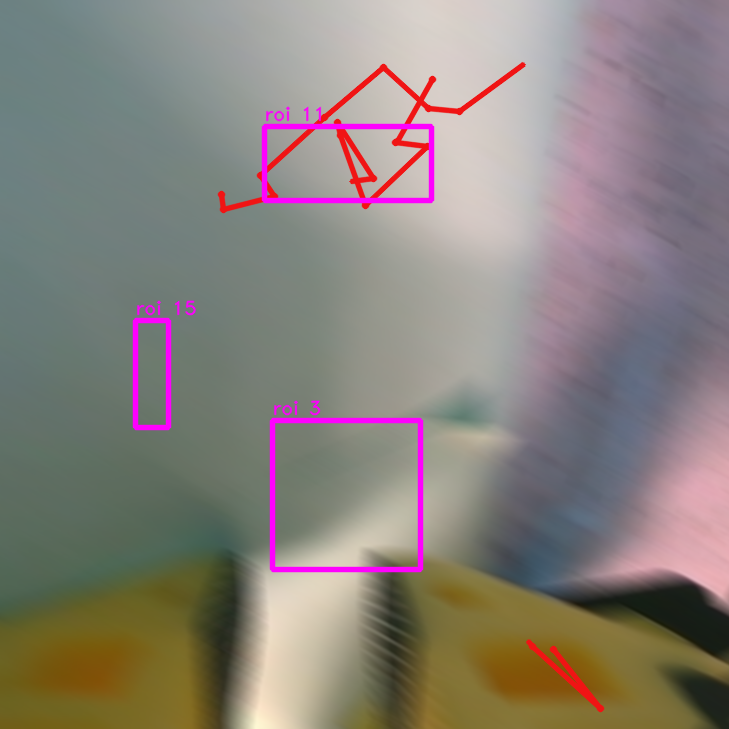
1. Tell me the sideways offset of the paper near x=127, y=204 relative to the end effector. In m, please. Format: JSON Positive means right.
{"right_m": -0.017}
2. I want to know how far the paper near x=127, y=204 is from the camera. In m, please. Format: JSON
{"estimate_m": 0.067}
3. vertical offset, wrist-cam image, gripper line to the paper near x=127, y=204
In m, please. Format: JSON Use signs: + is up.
{"up_m": 0.051}
